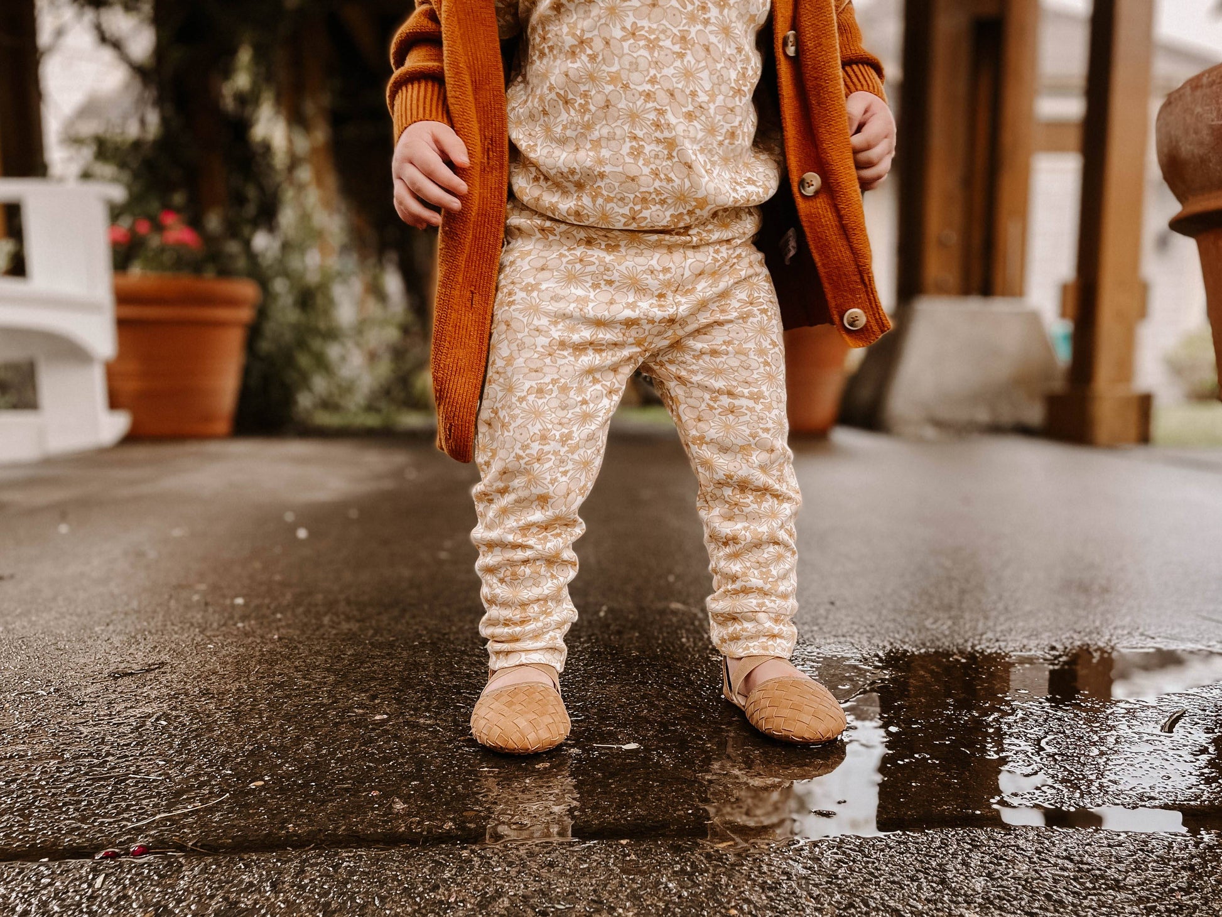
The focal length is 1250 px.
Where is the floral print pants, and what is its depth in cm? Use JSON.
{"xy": [578, 391], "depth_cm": 98.7}
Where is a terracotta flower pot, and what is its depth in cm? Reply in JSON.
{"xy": [180, 352], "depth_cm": 283.5}
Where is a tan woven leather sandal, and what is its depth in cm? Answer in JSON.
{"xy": [785, 705], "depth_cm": 94.8}
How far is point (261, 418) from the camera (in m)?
3.38
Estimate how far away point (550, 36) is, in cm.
98.4
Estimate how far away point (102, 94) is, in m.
3.19
